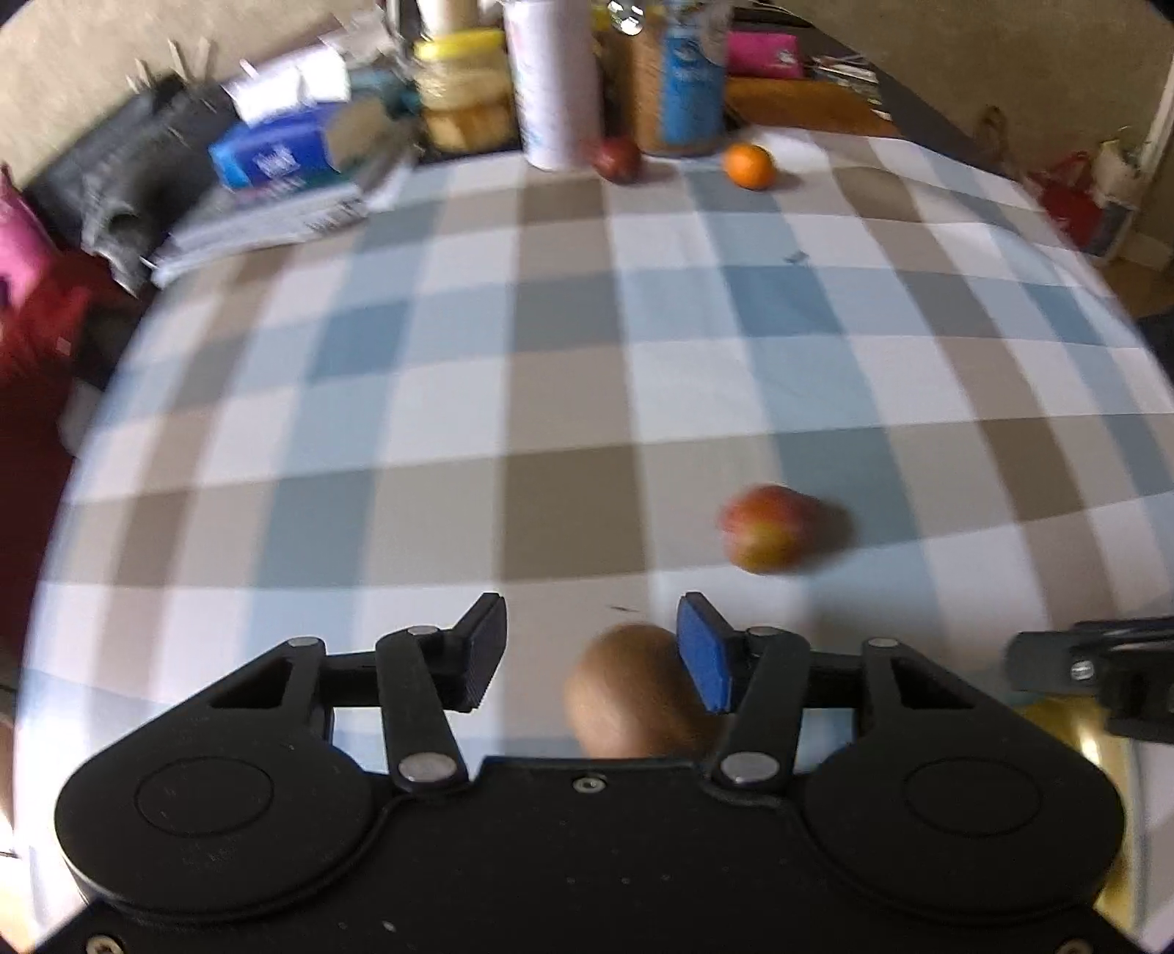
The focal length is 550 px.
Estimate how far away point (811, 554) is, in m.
0.22
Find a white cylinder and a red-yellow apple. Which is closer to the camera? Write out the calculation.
White cylinder: pixel (551, 81), depth ≈ 33.3 cm
Red-yellow apple: pixel (767, 527), depth ≈ 19.8 cm
Depths: 19.8 < 33.3
Answer: red-yellow apple
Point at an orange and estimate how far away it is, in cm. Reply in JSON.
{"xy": [749, 166], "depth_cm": 35.3}
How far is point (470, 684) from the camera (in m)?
0.11
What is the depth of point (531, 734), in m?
0.19
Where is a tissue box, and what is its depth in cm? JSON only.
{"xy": [279, 155], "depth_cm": 39.6}
